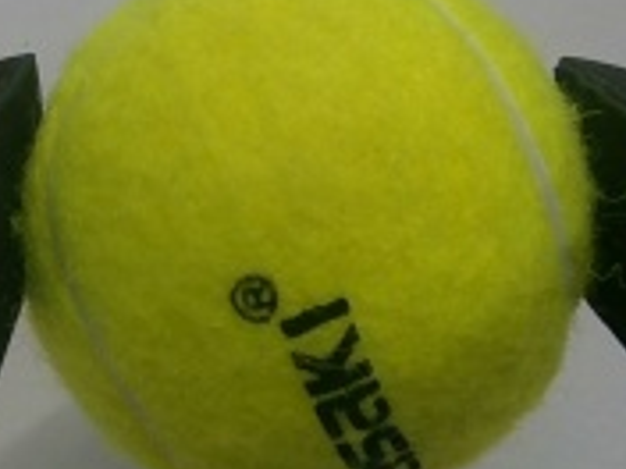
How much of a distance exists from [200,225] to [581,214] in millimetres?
44

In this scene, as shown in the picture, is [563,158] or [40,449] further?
[40,449]

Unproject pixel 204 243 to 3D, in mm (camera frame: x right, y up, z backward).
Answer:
(-11, -1, -78)

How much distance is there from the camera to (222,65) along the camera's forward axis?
0.255 feet

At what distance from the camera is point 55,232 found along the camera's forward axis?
0.085 m

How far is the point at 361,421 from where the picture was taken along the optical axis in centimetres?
8.4

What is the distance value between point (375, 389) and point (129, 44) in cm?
4.5

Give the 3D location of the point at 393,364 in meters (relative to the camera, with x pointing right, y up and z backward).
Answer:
(0.008, -0.013, -0.081)

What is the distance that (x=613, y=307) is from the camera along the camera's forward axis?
0.101 m

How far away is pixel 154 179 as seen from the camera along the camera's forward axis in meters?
0.078

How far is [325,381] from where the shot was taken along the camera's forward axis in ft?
0.267

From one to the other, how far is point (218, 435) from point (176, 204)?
26 millimetres

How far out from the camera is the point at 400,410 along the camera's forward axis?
0.084m

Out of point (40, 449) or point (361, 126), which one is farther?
point (40, 449)

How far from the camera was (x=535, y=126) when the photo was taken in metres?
0.084

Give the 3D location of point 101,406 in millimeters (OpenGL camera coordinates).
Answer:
(-25, -20, -90)

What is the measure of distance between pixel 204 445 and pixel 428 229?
3.4cm

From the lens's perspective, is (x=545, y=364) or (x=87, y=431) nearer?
(x=545, y=364)

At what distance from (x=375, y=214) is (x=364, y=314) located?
0.033ft

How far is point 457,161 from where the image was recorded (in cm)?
7.9

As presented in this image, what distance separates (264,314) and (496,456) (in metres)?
0.111
